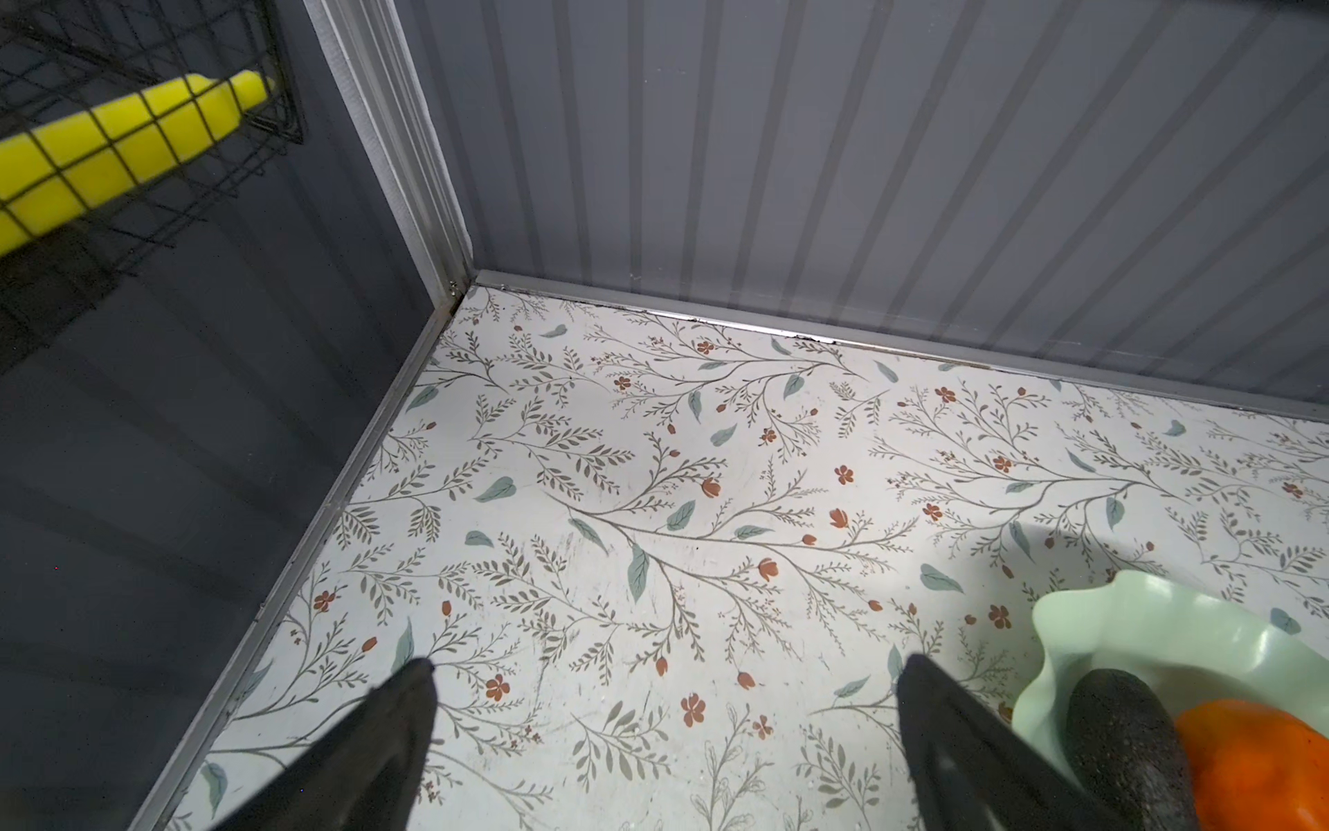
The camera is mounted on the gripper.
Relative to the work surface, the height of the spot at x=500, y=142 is 12.1 cm.
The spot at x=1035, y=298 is 4.9 cm above the work surface.
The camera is 34.9 cm above the work surface.
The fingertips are 24.3 cm off the work surface.
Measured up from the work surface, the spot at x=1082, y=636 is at 3.9 cm.
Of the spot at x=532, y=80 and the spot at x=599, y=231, the spot at x=532, y=80 is higher.
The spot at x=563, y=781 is 0.0 cm above the work surface.
